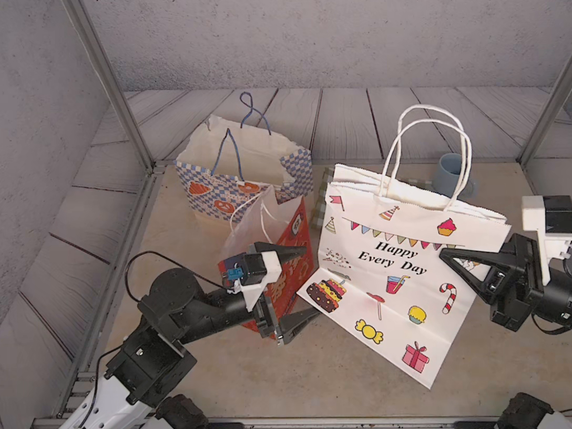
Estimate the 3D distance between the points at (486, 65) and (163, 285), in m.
0.945
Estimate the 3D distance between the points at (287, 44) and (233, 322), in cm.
70.5
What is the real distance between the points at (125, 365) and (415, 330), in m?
0.378
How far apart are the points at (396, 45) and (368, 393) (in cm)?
80.1
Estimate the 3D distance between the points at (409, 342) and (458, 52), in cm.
76.3
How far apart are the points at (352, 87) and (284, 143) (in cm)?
29.1
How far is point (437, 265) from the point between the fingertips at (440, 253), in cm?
1.6
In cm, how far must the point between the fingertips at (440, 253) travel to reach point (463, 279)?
4.1
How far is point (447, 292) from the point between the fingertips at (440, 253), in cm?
5.8
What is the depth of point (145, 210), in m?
1.149
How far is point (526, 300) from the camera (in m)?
0.411
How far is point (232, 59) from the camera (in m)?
1.014
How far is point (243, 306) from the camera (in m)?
0.539
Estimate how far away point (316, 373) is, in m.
0.832
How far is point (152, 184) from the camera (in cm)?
121.3
